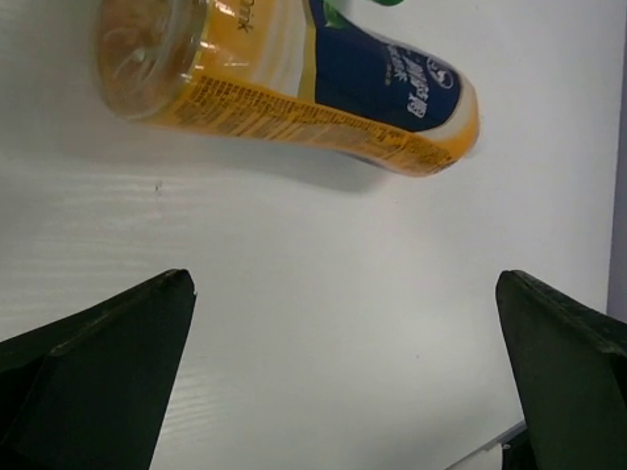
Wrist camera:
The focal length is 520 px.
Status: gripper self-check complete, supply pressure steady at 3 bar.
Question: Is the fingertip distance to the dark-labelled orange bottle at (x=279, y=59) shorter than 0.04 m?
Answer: nope

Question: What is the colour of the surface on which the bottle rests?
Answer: The surface is white, appearing light grey in places.

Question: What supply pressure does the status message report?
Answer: The status message reports a supply pressure of 3 bar.

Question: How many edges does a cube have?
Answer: A cube has twelve edges.

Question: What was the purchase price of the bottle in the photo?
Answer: The price of the bottle cannot be determined from the photo.

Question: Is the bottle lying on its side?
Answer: Yes, it is.

